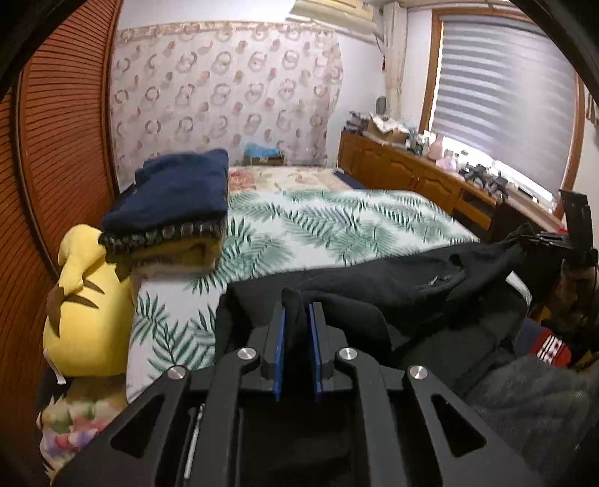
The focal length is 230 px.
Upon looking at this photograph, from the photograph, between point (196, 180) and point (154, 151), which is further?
point (154, 151)

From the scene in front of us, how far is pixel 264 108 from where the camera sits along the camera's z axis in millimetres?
1849

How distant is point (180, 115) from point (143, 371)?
6.966 ft

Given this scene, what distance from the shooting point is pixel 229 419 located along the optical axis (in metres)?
0.047

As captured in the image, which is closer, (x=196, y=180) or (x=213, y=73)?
(x=196, y=180)

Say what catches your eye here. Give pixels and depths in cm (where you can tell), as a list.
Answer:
- palm-leaf printed bedspread (337, 229): 39.9 cm
- black fabric garment (404, 285)
- yellow plush toy (82, 300)

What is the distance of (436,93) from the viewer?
1.469 m

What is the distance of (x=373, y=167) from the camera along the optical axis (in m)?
1.940

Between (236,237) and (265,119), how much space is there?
1993 millimetres

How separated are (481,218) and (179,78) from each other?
8.229 feet

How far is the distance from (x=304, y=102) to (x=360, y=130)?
24.44 inches

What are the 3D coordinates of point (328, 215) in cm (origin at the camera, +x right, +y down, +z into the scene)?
(5.9, -6.5, 43.7)

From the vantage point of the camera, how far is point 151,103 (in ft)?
4.593

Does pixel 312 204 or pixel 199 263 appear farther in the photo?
pixel 312 204

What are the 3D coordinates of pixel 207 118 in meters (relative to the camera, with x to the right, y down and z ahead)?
(-0.807, -1.169, 1.711)

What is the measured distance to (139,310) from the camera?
8.24 inches

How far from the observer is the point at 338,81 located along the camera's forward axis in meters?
1.874

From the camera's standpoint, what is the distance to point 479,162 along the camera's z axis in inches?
50.25
